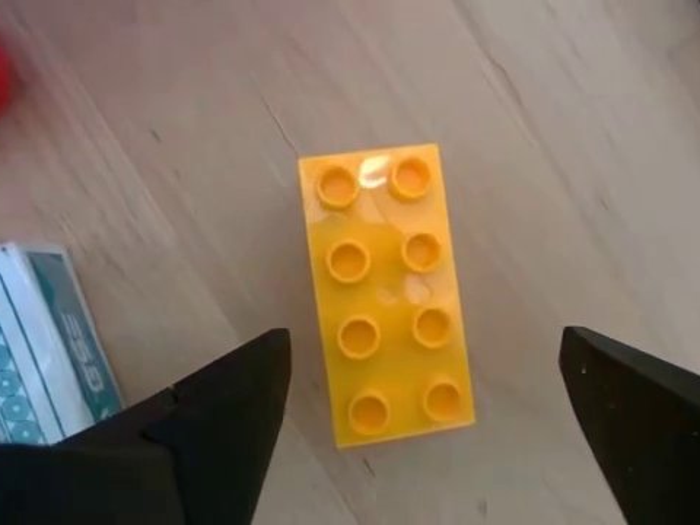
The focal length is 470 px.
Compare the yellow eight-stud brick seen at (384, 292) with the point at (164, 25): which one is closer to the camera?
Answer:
the yellow eight-stud brick seen at (384, 292)
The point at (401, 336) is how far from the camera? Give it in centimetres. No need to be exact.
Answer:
approximately 10 centimetres
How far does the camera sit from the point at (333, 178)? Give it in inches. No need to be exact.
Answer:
approximately 4 inches
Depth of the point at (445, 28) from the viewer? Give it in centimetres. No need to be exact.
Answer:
approximately 13 centimetres
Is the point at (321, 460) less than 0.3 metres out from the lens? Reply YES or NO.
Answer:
YES
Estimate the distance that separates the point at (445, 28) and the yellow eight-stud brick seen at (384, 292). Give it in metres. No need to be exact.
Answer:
approximately 0.08 metres
